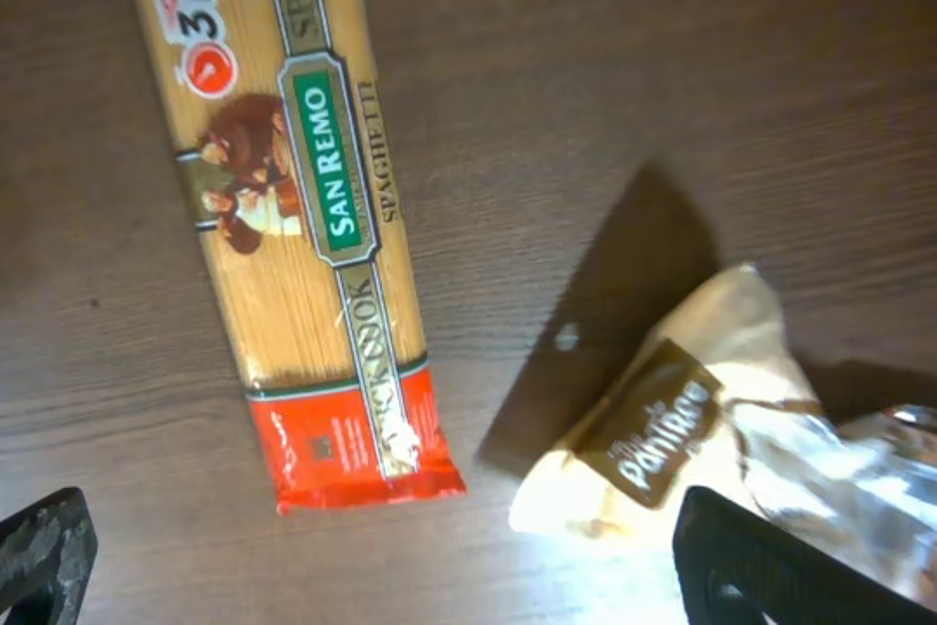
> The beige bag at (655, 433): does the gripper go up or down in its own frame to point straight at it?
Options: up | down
down
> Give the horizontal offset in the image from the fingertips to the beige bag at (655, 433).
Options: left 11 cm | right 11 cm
right 11 cm
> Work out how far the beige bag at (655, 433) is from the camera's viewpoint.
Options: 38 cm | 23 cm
23 cm
